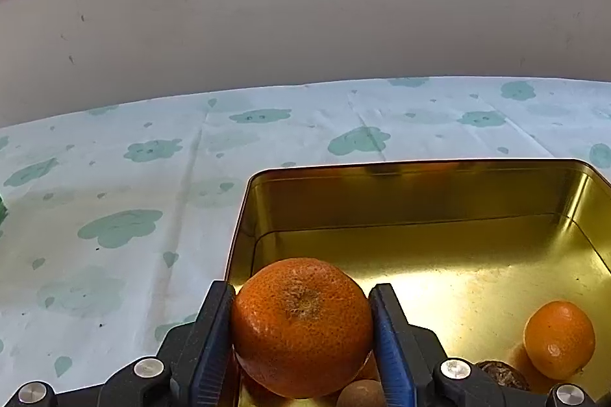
Suppose a detector swapped the horizontal pixel positions of the big orange @ (x=302, y=328) and the small orange @ (x=558, y=339), with x growing rightward. Would the x-value it gives the small orange @ (x=558, y=339) be too large or too small?
Answer: Too small
Wiping the photo from its left edge toward its right edge, which gets reached sooner, the big orange @ (x=302, y=328) or the small orange @ (x=558, y=339)?
Answer: The big orange
